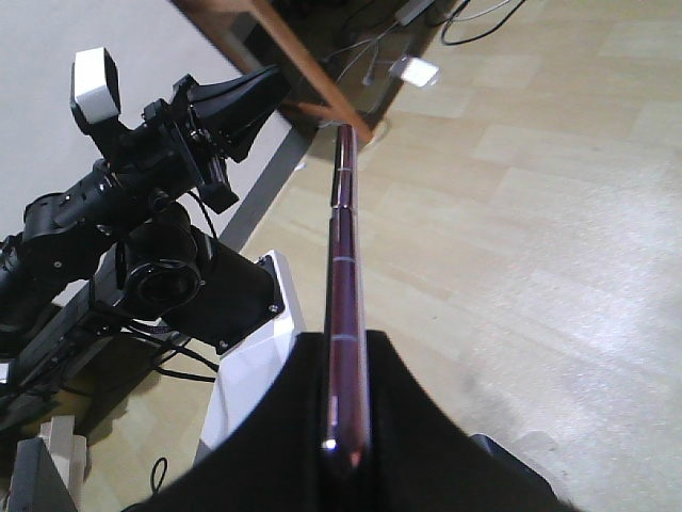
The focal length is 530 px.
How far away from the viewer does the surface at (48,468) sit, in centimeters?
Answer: 69.5 cm
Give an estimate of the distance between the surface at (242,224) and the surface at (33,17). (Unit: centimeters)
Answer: 85.0 cm
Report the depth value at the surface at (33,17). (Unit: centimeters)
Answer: 130.3 cm
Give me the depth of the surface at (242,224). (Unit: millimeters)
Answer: 1860 mm
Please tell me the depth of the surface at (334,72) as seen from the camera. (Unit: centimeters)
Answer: 204.5 cm
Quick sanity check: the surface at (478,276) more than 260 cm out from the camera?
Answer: No
